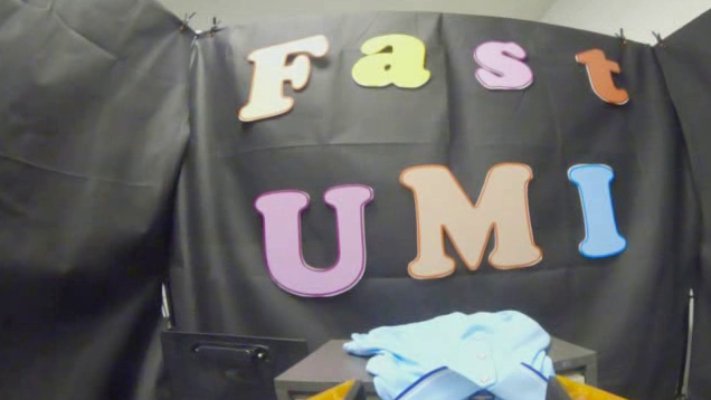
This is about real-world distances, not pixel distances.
How far does the point at 265,228 sit from the point at 410,27?
30.9 inches

Do you see a folded light blue polo shirt anywhere? Reply YES or NO.
YES

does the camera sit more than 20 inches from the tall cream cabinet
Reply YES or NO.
can't see any tall cream cabinet

